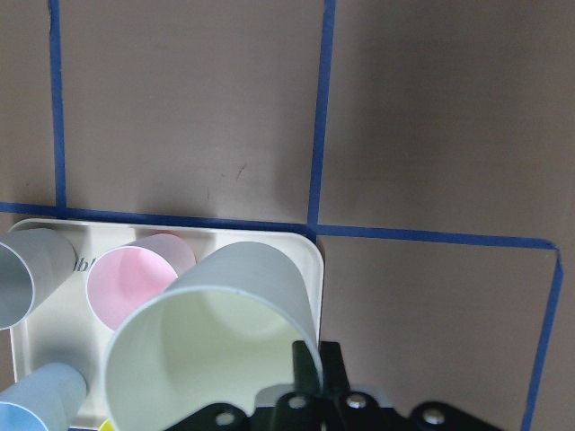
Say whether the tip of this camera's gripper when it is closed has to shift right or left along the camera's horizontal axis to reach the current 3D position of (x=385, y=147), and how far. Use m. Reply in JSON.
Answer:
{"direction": "right", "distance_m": 0.075}

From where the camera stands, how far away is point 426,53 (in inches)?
14.25

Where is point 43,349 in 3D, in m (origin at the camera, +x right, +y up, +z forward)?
(-0.252, -0.136, 0.426)

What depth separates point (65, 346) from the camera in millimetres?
425

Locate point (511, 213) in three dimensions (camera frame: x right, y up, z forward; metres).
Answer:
(0.207, 0.004, 0.389)

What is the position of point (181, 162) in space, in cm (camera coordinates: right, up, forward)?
(-10.0, 5.1, 38.7)

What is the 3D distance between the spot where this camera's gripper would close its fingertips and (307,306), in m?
0.026

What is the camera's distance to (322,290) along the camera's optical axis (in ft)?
1.344

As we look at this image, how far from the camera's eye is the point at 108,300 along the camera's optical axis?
34.5 cm

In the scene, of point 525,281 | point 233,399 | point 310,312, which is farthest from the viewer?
point 525,281

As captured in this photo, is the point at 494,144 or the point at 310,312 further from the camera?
the point at 494,144

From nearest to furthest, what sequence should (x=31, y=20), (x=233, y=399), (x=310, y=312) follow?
(x=310, y=312)
(x=233, y=399)
(x=31, y=20)

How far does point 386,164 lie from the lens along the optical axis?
1.257ft

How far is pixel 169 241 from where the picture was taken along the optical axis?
36.9 cm

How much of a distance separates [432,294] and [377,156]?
5.74 inches

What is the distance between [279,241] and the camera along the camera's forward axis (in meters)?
0.395

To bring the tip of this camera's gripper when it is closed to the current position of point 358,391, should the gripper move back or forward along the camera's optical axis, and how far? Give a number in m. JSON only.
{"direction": "back", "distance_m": 0.043}

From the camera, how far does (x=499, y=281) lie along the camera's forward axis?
40.3cm

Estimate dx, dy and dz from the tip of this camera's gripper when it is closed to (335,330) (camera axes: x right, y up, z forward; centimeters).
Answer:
(3.4, -5.7, 25.8)

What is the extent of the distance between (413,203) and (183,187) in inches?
8.51

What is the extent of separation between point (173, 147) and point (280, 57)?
0.126 m

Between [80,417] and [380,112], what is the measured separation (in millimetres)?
435

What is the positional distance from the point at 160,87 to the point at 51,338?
10.84 inches

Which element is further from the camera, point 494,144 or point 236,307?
point 494,144

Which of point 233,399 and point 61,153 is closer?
point 233,399

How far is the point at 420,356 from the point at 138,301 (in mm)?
279

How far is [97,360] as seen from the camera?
0.427m
